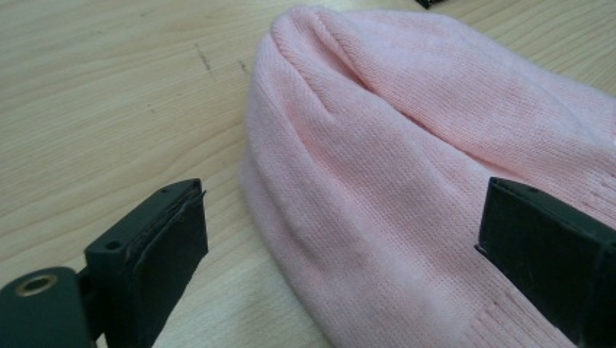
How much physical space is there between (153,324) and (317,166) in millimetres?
83

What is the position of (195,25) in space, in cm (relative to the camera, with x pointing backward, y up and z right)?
(-23.2, 11.0, -8.4)

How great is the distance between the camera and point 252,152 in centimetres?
15.6

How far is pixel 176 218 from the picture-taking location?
0.250 ft

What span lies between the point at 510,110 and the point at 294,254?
0.12 m

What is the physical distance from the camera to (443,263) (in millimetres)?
118

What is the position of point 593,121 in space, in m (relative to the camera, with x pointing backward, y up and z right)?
(-0.169, 0.029, 0.154)

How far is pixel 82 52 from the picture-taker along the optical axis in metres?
0.22

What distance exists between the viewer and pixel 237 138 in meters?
0.18

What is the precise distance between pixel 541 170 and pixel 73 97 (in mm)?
268

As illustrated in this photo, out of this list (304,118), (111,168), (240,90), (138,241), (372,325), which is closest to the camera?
(138,241)

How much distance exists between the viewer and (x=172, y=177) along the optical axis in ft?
0.56

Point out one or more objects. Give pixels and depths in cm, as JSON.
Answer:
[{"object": "pink hat", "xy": [406, 158], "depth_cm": 12.2}]

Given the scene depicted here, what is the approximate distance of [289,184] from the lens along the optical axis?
141mm

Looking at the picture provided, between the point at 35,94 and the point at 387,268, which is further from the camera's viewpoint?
the point at 35,94

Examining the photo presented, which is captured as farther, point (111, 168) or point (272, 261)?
point (111, 168)

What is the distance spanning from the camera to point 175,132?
0.18 meters

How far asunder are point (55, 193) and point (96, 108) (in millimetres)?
59
